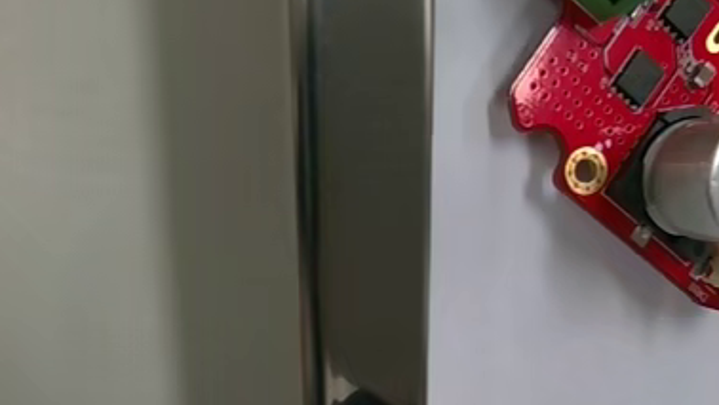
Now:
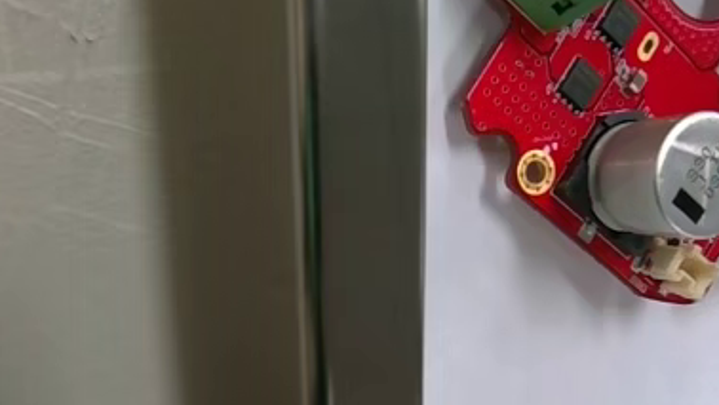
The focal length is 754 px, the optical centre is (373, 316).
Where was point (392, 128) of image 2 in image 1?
moved
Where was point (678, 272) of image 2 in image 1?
moved
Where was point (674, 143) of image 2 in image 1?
moved
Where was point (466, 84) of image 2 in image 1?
moved
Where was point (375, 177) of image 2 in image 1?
moved
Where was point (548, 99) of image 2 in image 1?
moved
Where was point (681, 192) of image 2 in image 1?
moved
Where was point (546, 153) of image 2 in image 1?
moved
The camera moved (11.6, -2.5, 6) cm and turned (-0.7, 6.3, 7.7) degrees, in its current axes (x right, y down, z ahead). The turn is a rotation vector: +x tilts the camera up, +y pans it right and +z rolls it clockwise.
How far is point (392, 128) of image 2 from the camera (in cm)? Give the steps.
In image 1: it moved, so can't triangulate
Depth ≈ 7.1 cm
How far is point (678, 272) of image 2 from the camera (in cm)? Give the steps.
In image 1: it moved, so can't triangulate
Depth ≈ 11.0 cm
